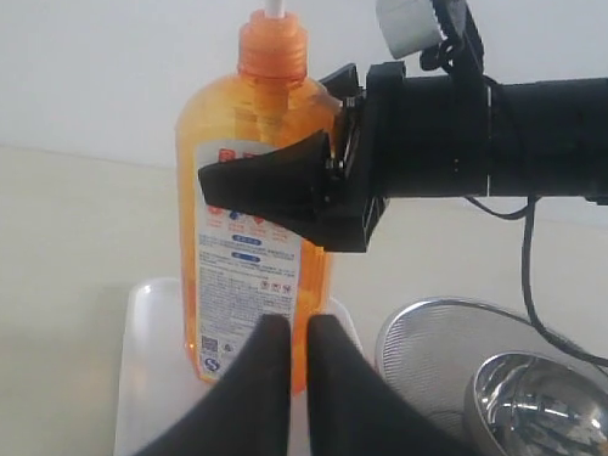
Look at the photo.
Check whether the distance from the camera to point (561, 381) is below 0.28 m. (Y/N) N.
Depth-wise, which is further back, point (10, 46) or point (466, 49)? Reply in plain English. Between point (466, 49) and point (10, 46), the one that lies farther from the camera is point (10, 46).
Estimate the camera's range to point (491, 416). Reply in plain English. From the look of it, point (491, 416) is 0.431 m from the camera.
Point (354, 215) vs point (487, 450), which is nearer the lens? Reply in plain English. Of point (354, 215) and point (487, 450), the camera is closer to point (354, 215).
Depth reading at point (300, 203)? Reply in plain English. From the look of it, point (300, 203) is 0.265 m from the camera.
Length of the straight line joining point (487, 450) and point (491, 416)? Reply in plain English. In the real scene, point (487, 450) and point (491, 416) are separated by 0.046 m, point to point.
So how far is point (466, 49) from point (300, 203)? Reply in plain English. The estimated distance from point (300, 203) to point (466, 49) is 0.095 m.
